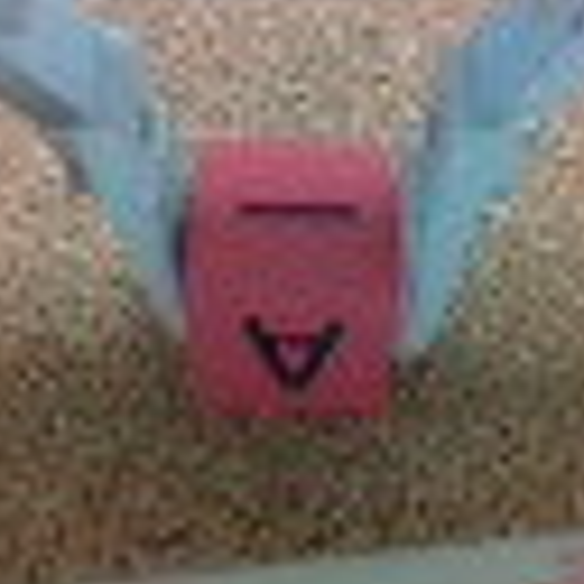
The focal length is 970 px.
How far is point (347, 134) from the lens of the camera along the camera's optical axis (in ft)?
0.74

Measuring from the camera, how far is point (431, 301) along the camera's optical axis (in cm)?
17.4

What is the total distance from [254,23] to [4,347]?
0.359 feet

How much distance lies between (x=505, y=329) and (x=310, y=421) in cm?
4.4

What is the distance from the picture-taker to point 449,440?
177mm

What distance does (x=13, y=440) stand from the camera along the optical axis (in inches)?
6.89

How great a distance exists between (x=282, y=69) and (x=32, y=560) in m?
0.13

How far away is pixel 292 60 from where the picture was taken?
0.786 ft

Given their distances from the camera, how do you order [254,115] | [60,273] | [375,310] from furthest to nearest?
[254,115] > [60,273] > [375,310]

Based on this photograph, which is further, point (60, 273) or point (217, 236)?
point (60, 273)

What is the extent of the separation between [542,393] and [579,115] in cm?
8.0

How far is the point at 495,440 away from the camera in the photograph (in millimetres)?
178

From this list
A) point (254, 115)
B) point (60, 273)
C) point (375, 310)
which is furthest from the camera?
point (254, 115)

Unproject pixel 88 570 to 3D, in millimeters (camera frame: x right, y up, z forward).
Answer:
(-33, -46, 162)

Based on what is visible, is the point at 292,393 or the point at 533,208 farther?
the point at 533,208

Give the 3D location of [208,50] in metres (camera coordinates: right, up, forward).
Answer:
(-0.020, 0.059, 0.241)

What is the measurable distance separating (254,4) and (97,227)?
0.272 ft

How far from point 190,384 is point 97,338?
22 mm

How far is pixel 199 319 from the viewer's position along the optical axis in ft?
0.54

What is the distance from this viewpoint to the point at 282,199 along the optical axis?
17.0cm

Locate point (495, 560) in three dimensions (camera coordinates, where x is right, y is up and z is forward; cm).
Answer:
(3.6, -4.8, 17.3)

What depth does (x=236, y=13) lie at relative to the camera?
25.0 centimetres

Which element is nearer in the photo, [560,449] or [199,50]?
[560,449]
